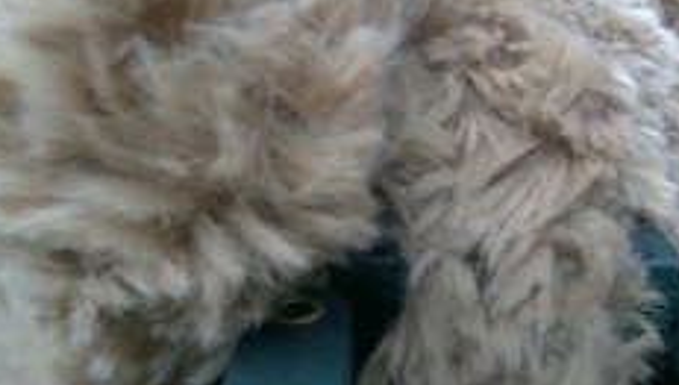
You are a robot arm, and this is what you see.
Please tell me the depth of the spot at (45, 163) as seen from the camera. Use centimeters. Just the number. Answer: 6.9
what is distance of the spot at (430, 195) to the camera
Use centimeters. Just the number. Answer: 7.8
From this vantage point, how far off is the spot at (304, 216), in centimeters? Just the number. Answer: 7.0
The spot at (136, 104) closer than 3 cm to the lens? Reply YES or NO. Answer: NO.
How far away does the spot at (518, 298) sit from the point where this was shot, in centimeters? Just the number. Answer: 7.2
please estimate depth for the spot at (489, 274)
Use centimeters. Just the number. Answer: 7.3
